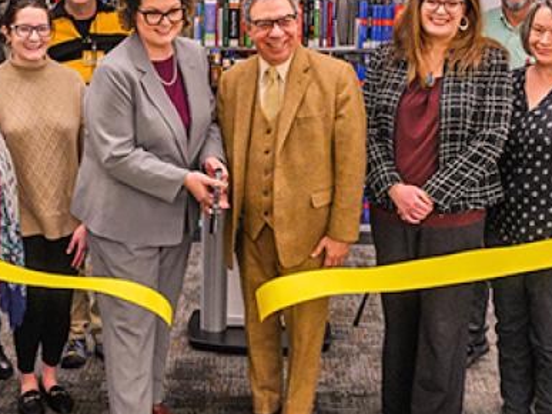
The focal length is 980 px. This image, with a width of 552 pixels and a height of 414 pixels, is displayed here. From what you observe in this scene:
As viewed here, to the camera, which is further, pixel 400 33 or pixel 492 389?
pixel 492 389

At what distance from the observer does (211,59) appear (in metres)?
6.04

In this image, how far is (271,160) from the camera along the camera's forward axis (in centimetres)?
336

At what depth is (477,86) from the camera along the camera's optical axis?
3.24 metres

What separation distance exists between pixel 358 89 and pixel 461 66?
1.12ft

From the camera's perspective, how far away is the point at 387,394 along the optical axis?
3.66 meters

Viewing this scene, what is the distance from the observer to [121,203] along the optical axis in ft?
10.9

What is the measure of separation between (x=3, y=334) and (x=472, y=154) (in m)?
2.62

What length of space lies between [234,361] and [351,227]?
4.57 ft

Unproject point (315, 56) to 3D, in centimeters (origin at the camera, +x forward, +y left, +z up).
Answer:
(335, -13, 51)

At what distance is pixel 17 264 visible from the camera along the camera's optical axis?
3476 millimetres

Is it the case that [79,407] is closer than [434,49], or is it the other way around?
[434,49]

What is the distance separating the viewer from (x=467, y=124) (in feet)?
10.6

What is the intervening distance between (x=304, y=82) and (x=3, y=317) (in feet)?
7.88

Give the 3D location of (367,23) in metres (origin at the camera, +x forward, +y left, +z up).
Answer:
(6.08, -0.56, 1.12)

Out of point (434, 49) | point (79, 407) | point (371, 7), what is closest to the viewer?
point (434, 49)

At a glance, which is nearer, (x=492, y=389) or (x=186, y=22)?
(x=186, y=22)

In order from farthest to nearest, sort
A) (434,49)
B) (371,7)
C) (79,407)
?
1. (371,7)
2. (79,407)
3. (434,49)

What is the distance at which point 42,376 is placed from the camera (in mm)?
4127

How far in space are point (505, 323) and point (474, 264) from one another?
1.44 ft

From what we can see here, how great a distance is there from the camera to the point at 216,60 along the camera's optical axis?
6.05 meters

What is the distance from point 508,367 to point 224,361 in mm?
1399

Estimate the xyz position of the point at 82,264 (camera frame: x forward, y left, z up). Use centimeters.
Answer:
(385, 77, -23)
